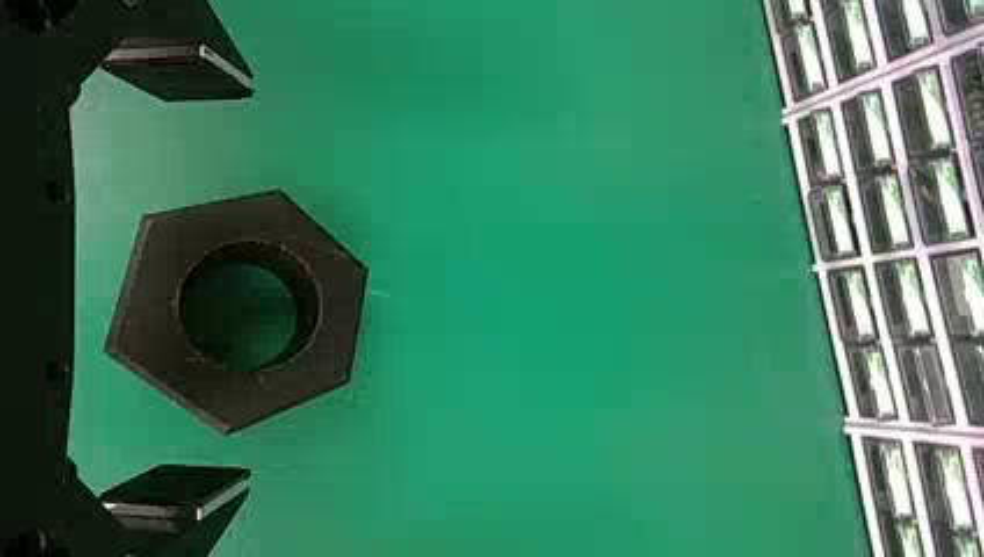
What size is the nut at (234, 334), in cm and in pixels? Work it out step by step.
Actual span ~ 9.3 cm
Endpoints: (208, 423), (278, 192)
Apparent span = sqrt((278 - 208)**2 + (423 - 192)**2) = 241 px
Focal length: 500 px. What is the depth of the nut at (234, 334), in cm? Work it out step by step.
Depth = focal length * actual span / apparent span = 500 * 9.3 / 241 = 19.3 cm
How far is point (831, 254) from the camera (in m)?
0.505
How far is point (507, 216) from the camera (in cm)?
32.1
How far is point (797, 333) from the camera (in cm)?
49.1
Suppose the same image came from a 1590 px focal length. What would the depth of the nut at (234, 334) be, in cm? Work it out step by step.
Depth = focal length * actual span / apparent span = 1590 * 9.3 / 241 = 61.4 cm
